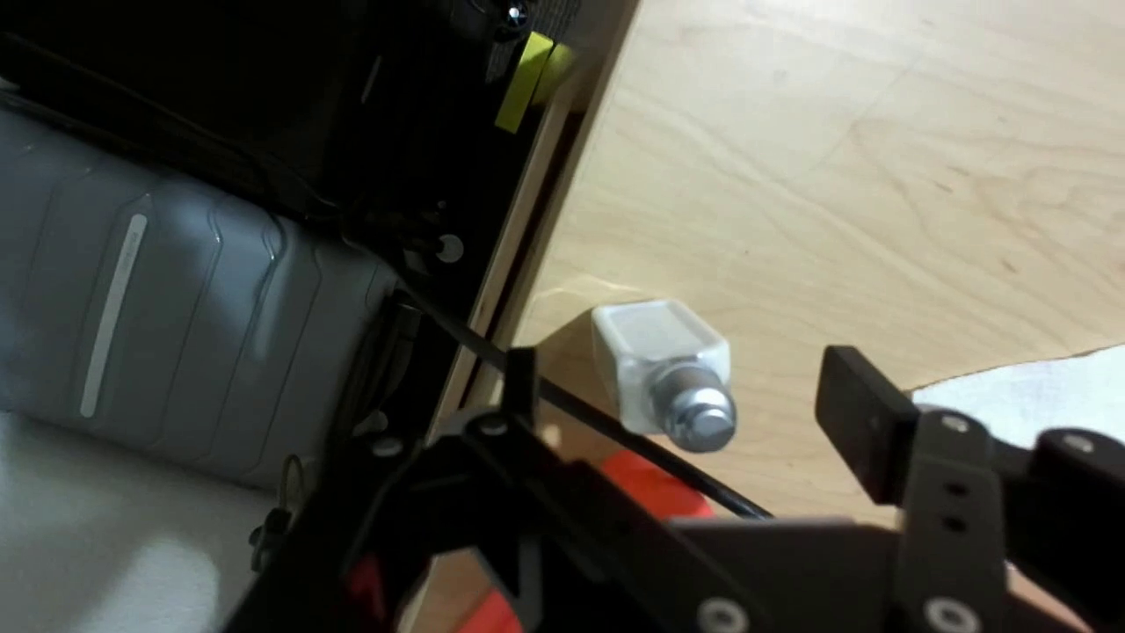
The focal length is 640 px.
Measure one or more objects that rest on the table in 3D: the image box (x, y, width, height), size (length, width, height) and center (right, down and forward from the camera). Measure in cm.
1. white bottle: [592, 300, 145, 152], [3.3, 2.4, 7.3], [2.7, 1.4, 19.0] cm

